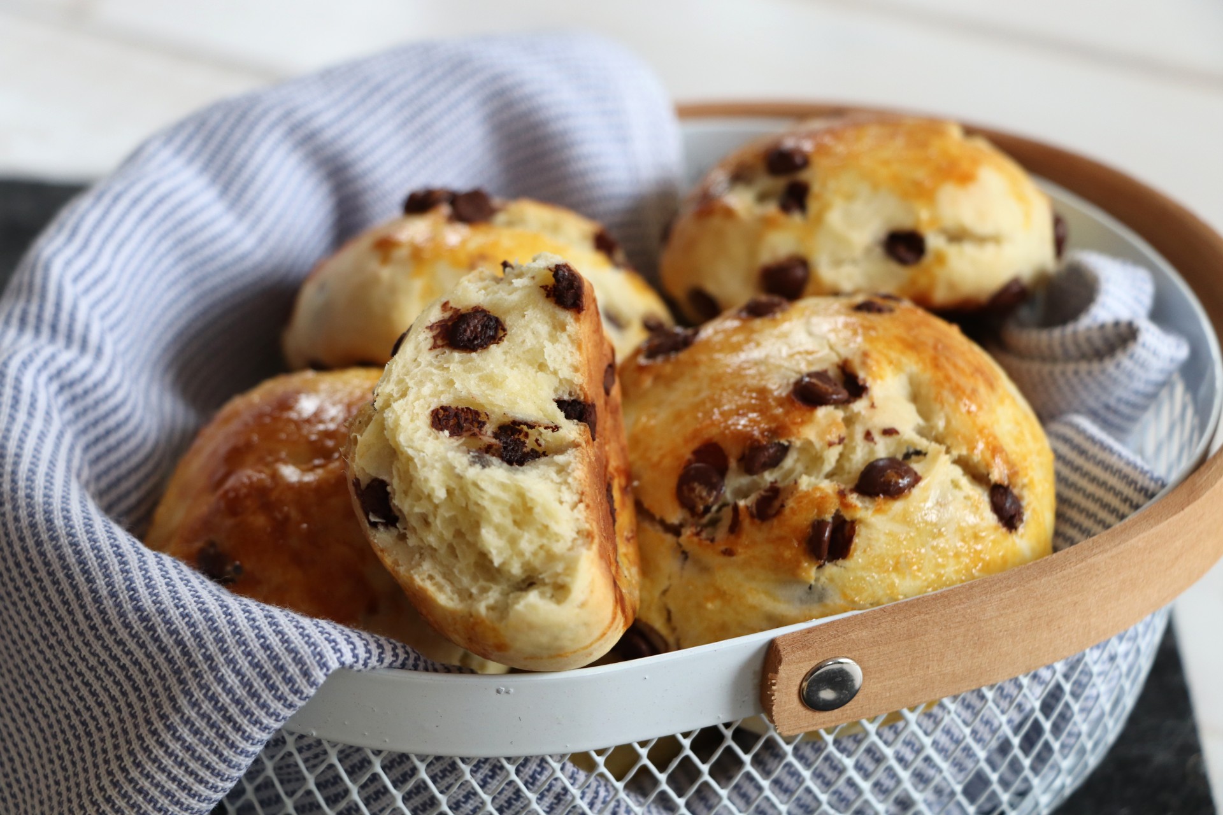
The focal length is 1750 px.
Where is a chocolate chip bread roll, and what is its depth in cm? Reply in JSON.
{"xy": [825, 465], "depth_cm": 36.3}
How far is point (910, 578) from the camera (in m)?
0.354
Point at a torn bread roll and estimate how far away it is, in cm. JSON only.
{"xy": [505, 470], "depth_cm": 31.3}
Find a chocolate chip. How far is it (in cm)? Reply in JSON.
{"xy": [467, 329], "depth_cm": 32.8}
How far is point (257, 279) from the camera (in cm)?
46.5
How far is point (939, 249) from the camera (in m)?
0.432
